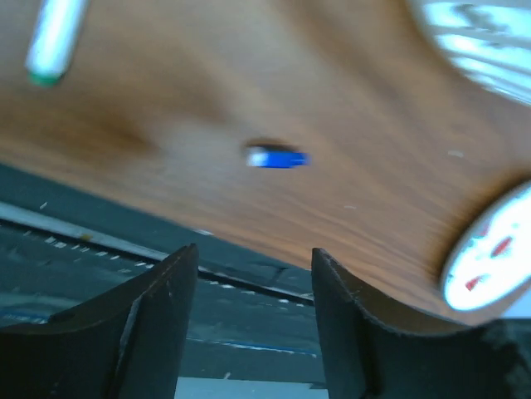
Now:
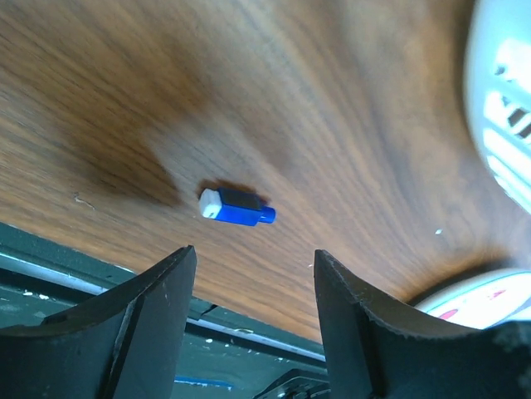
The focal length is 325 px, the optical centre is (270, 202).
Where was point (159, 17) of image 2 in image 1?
[198, 20]
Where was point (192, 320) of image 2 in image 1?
[266, 287]
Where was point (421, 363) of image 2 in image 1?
on the gripper
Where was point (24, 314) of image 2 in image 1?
hidden
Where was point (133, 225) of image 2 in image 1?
[206, 190]
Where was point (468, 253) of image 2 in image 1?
[495, 171]
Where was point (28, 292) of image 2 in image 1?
[140, 264]
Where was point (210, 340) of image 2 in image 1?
[285, 300]
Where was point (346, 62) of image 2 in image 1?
[330, 19]
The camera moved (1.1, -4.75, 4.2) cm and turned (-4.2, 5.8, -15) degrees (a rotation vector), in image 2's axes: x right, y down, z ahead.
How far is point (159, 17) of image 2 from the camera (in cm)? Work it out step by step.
Same point in image 1: (198, 20)
Lens distortion: small
Without the rotation = (198, 20) rotated by (4.2, -5.8, 15) degrees = (216, -35)
Shift in x = 216 - 159 = 57 px
Pixels from centre = 216 - 270 = -54 px
Depth = (focal length * move right - pixels from centre * move ahead) / shift = (325 * 1.1 - (-54) * 4.2) / 57 = (357.5 - (-226.8)) / 57 = 584.3 / 57 = 10.3 cm
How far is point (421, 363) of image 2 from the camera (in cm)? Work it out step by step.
Same point in image 1: it moves with the camera, so can't triangulate
Depth by eye ~ 4.8 cm
